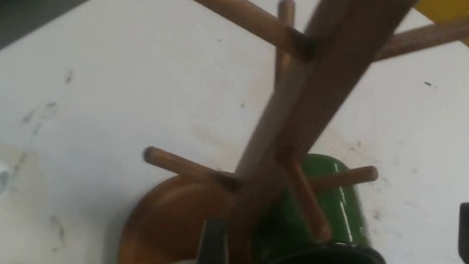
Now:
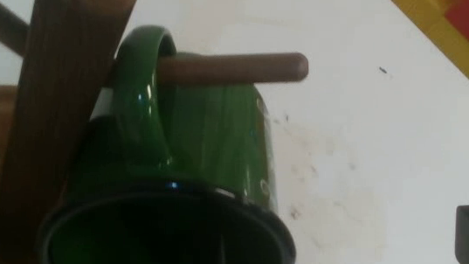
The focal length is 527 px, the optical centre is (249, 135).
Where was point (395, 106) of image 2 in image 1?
[441, 112]
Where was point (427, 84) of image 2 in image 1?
[466, 85]
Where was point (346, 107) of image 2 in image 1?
[402, 123]
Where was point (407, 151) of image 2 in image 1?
[456, 148]
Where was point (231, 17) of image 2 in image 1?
hidden
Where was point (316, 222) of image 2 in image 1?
[394, 219]
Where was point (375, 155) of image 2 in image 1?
[430, 157]
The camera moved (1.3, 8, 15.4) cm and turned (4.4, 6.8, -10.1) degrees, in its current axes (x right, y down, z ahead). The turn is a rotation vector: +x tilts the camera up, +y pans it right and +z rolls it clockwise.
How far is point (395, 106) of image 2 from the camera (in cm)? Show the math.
In image 1: (441, 112)
Lens distortion: small
Without the rotation = (441, 112) rotated by (-4.4, -6.8, 10.1) degrees = (371, 180)
Parallax in y = 180 − 106 = 74 px
Pixels from centre = 180 − 135 = 45 px
Depth = (focal length × move down − pixels from centre × move ahead) / parallax = (527 × 8 − 45 × 15.4) / 74 = (4216 − 693) / 74 = 3523 / 74 = 47.6 cm
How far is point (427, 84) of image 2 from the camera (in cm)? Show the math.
In image 1: (466, 85)
Lens distortion: small
Without the rotation = (466, 85) rotated by (-4.4, -6.8, 10.1) degrees = (398, 158)
Parallax in y = 158 − 84 = 74 px
Pixels from centre = 158 − 135 = 23 px
Depth = (focal length × move down − pixels from centre × move ahead) / parallax = (527 × 8 − 23 × 15.4) / 74 = (4216 − 354.2) / 74 = 3861.8 / 74 = 52.2 cm
